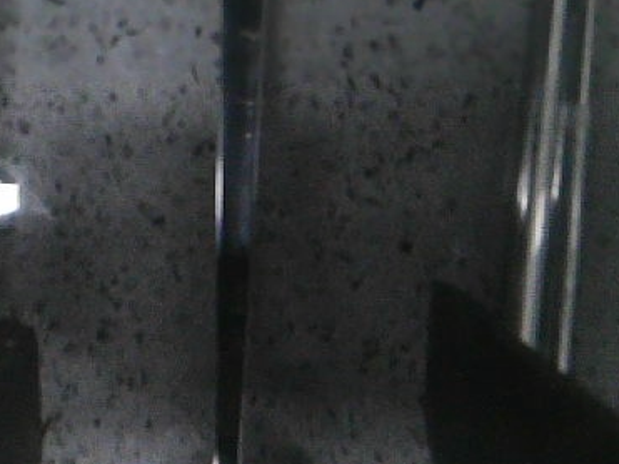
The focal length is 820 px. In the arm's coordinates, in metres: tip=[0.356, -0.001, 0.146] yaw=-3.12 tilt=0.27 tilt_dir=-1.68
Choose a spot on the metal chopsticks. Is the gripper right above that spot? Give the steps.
Metal chopsticks: at (563, 102)
Spot straight below the gripper: (237, 316)
Error right in the picture ≈ 0.057 m
Error up in the picture ≈ 0.036 m
Picture right, in the arm's axes = (cos(yaw), sin(yaw)) = (cos(-3.12), sin(-3.12)) = (-1.000, -0.022)
Picture up, in the arm's axes = (-sin(yaw), cos(yaw)) = (0.022, -1.000)
Move = error right × picture right + error up × picture up = 0.057 × (-1.000, -0.022) + 0.036 × (0.022, -1.000) = (-0.056, -0.037) m
Target = tip + move = (0.356, -0.001) + (-0.056, -0.037) = (0.300, -0.038) m
Distance to move = √((-0.056)² + (-0.037)²) = 0.067 m
Lined up (within 0.02 m)? 0.067 ≥ 0.02, so no
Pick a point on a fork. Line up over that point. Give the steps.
Fork: at (237, 102)
Spot straight below the gripper: (237, 316)
Error right in the picture ≈ 0.001 m
Error up in the picture ≈ 0.038 m
Picture right, in the arm's axes = (cos(yaw), sin(yaw)) = (cos(-3.12), sin(-3.12)) = (-1.000, -0.022)
Picture up, in the arm's axes = (-sin(yaw), cos(yaw)) = (0.022, -1.000)
Move = error right × picture right + error up × picture up = 0.001 × (-1.000, -0.022) + 0.038 × (0.022, -1.000) = (0.000, -0.038) m
Target = tip + move = (0.356, -0.001) + (0.000, -0.038) = (0.356, -0.039) m
Distance to move = √(0.000² + (-0.038)²) = 0.038 m
Lined up before moving (within 0.02 m)? 0.038 ≥ 0.02, so no
